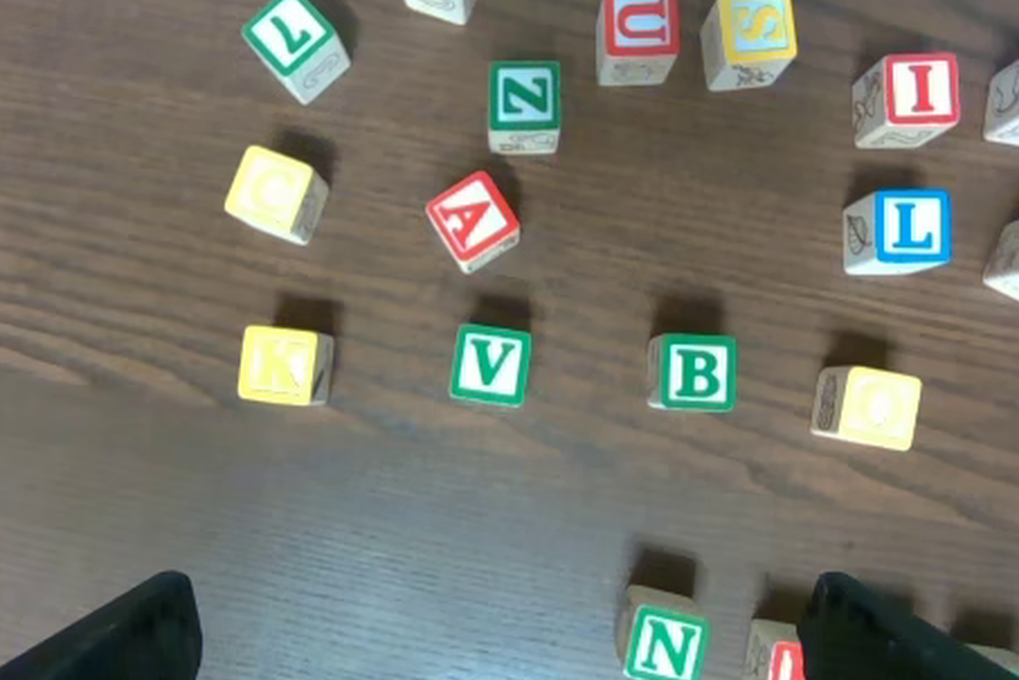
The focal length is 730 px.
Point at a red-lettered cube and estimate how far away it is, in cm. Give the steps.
Location: (471, 215)
Edge pixels: (452, 187), (496, 255)
Span in the image = √((496 - 452)² + (255 - 187)²) = 81 px
Real span ≈ 3.3 cm
Distance from the camera = focal length · real span / span in the image = 730 · 3.3 / 81 = 29.7 cm
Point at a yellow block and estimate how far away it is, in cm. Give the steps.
Location: (275, 370)
Edge pixels: (241, 361), (315, 370)
Span in the image = √((315 - 241)² + (370 - 361)²) = 75 px
Real span ≈ 3.1 cm
Distance from the camera = focal length · real span / span in the image = 730 · 3.1 / 75 = 30.2 cm
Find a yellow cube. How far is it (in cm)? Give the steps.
Location: (864, 404)
Edge pixels: (860, 441), (872, 370)
Span in the image = √((872 - 860)² + (441 - 370)²) = 72 px
Real span ≈ 2.9 cm
Distance from the camera = focal length · real span / span in the image = 730 · 2.9 / 72 = 29.4 cm
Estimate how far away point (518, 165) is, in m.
0.329
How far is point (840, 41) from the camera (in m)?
0.328
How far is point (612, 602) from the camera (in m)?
0.321
